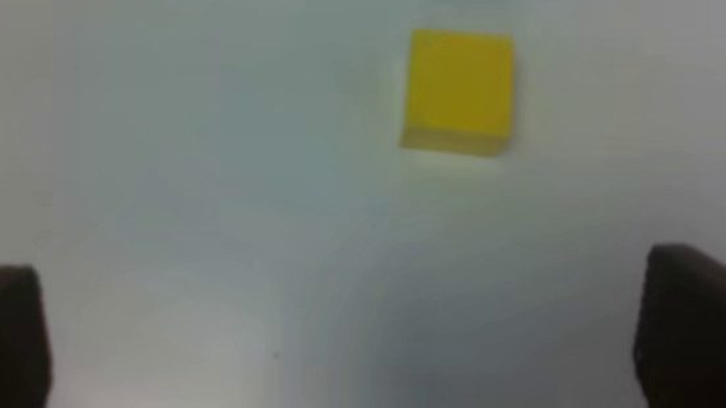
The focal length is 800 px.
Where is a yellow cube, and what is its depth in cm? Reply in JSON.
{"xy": [458, 108], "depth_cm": 30.1}
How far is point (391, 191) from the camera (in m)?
0.325
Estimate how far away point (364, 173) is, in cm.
32.8
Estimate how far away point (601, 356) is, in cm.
30.2
